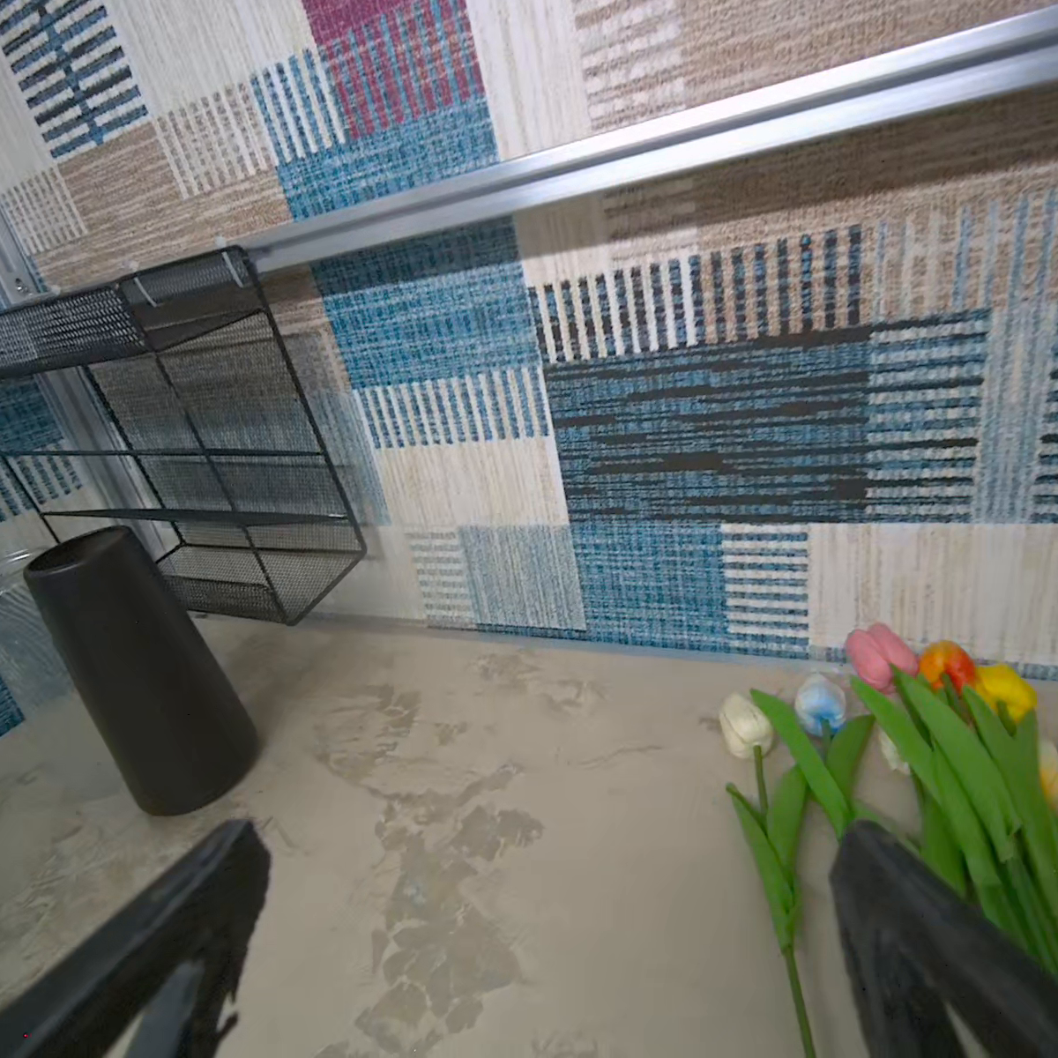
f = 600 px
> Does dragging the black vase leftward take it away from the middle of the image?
yes
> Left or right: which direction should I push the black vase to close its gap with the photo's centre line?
right
